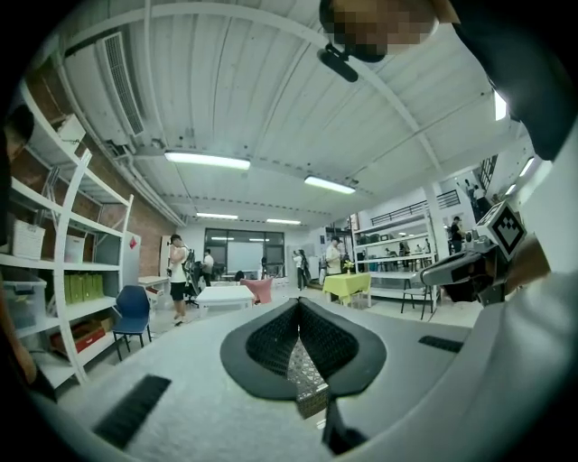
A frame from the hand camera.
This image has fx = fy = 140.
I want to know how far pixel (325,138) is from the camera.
179.8 centimetres
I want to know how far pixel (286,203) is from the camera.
410.1 centimetres
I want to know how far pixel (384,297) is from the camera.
294.6 centimetres
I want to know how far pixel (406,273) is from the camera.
255.1 centimetres
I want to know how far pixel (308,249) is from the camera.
629.1 centimetres
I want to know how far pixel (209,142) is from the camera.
166.2 centimetres
